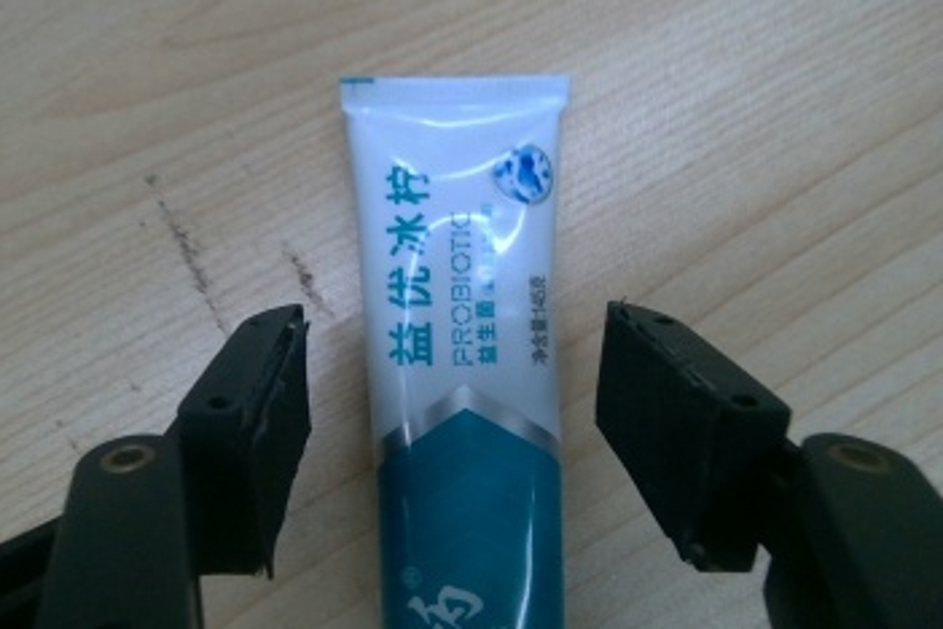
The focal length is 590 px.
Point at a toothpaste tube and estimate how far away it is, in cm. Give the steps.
Pixel: (471, 383)
Opposite edges: (369, 356), (554, 356)
Size in pixels = 554 − 369 = 185 px
Physical size ≈ 3.4 cm
Distance = focal length × physical size / size in pixels = 590 × 3.4 / 185 = 10.8 cm
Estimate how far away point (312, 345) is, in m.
0.13
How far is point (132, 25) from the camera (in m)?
0.13
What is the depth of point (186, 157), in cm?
13.0
